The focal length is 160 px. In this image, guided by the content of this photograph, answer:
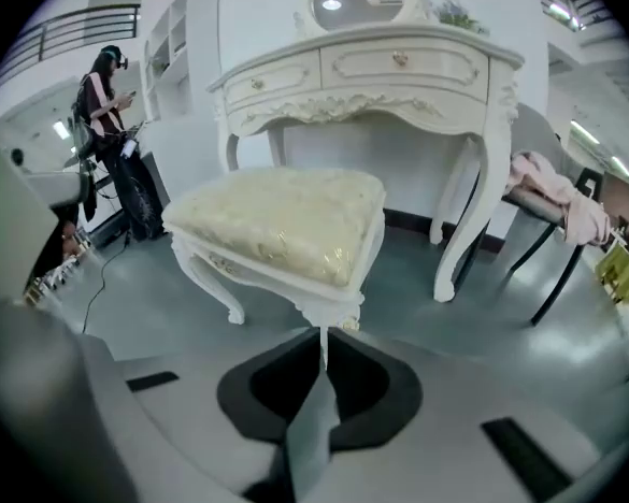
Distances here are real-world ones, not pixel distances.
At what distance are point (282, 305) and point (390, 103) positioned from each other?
2.235ft

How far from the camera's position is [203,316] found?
56.2 centimetres

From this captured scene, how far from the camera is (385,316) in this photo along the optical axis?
537mm

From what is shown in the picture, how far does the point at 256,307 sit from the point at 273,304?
0.07 m

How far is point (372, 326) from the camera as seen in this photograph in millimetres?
521

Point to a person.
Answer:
(110,109)

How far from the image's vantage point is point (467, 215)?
340 millimetres

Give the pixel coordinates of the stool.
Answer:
(282, 220)

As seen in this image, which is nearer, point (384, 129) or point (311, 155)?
point (384, 129)

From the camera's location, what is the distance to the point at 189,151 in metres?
0.79

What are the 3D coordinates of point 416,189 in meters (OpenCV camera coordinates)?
(0.521, -0.316, 0.711)

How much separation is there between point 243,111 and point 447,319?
1.03 metres

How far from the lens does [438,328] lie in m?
0.46

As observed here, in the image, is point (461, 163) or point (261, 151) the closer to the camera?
point (461, 163)

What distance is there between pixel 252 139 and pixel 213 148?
0.30 metres

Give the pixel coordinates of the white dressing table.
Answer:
(374, 69)

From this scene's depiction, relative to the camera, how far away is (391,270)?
68.1cm

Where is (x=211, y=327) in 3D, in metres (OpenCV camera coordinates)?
(-0.389, 0.285, 0.531)

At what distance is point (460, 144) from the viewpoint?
1.532ft

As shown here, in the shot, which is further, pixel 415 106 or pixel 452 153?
pixel 452 153
